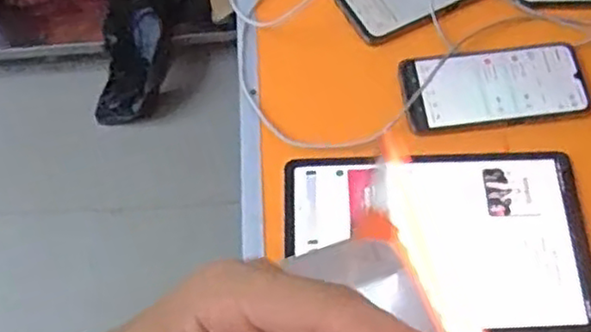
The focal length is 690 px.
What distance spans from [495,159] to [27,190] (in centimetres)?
132.7

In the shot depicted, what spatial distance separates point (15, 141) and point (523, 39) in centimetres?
134.0

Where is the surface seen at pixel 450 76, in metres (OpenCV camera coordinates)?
(0.144, -0.084, 0.629)

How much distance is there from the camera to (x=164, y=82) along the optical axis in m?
1.64

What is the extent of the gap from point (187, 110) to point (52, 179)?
1.148 feet

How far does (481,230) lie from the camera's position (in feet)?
1.86

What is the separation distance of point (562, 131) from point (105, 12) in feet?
4.33

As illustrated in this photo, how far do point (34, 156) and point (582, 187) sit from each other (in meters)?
1.38

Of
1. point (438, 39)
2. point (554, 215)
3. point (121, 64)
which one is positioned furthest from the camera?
point (121, 64)

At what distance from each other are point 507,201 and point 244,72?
0.892 ft

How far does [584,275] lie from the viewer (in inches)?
21.17

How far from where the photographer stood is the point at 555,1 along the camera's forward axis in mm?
670

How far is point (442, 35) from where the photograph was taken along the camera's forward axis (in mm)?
656

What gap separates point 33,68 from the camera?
5.437 ft

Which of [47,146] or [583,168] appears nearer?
[583,168]

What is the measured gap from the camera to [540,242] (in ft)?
1.81

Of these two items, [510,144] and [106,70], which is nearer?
[510,144]

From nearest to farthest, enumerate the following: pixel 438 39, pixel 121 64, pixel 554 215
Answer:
pixel 554 215, pixel 438 39, pixel 121 64

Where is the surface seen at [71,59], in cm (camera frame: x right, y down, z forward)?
(-51.3, -24.6, 164.6)

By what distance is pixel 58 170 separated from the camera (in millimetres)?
1650

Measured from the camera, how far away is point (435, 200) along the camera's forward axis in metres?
0.59

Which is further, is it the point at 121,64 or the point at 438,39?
the point at 121,64

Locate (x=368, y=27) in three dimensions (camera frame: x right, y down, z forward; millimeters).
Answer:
(72, -135, 669)
